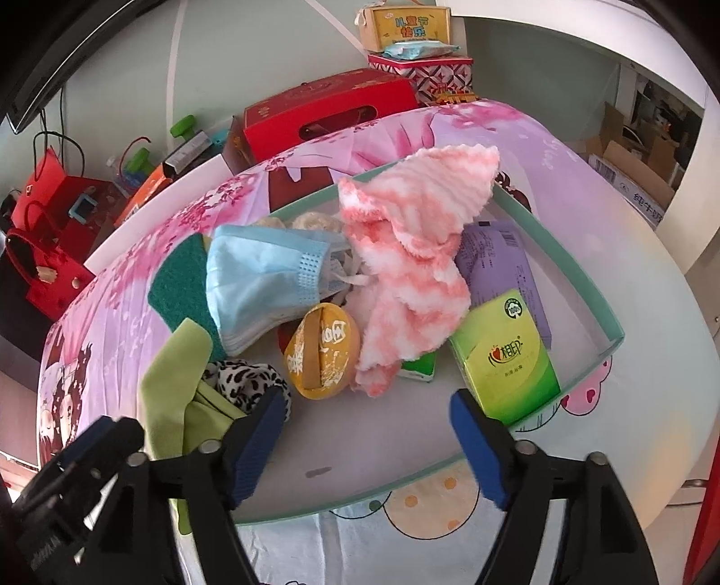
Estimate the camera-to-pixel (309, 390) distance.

approx. 13.7 centimeters

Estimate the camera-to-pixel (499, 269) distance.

approx. 16.1 centimeters

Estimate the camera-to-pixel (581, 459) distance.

approx. 11.5 centimeters

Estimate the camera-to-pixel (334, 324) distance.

approx. 14.1 centimeters

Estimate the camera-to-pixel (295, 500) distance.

approx. 14.1 centimeters

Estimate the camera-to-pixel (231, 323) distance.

approx. 14.0 centimeters

